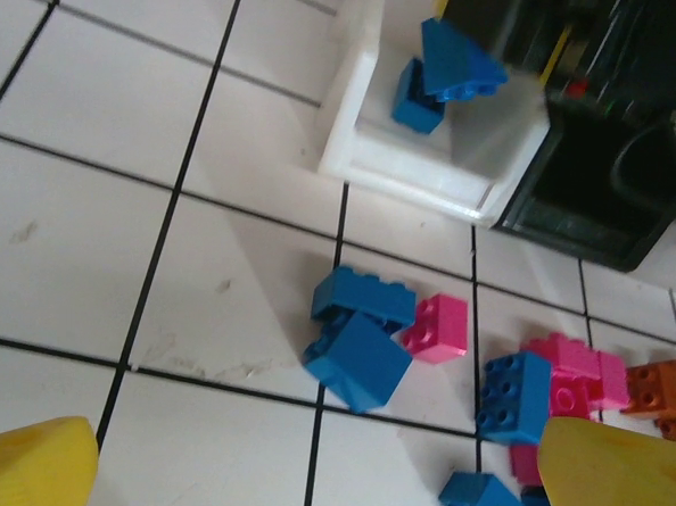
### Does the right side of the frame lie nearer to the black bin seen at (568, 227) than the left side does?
yes

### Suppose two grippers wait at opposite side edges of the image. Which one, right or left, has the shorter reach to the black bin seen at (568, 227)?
right

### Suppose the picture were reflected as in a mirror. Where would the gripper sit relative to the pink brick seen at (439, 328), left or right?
right

